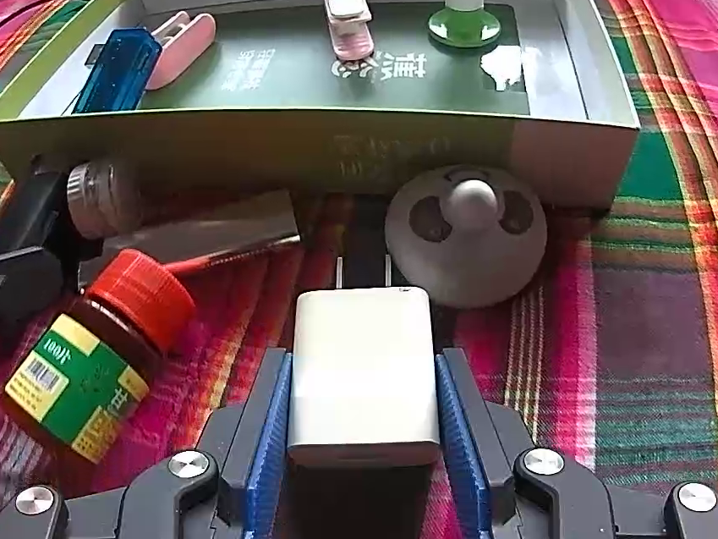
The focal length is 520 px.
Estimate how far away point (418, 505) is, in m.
0.11
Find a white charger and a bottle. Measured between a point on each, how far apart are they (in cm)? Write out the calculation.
White charger: pixel (364, 370), depth ~ 11.2 cm
Bottle: pixel (91, 366), depth ~ 10.9 cm
Offset in the image plane ~ 6.4 cm
Depth offset = 11.2 - 10.9 = 0.3 cm
Distance = sqrt(offset in the image plane**2 + depth offset**2) = sqrt(6.4**2 + 0.3**2) = 6.4 cm
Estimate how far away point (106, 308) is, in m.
0.12
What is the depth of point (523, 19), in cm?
22.8
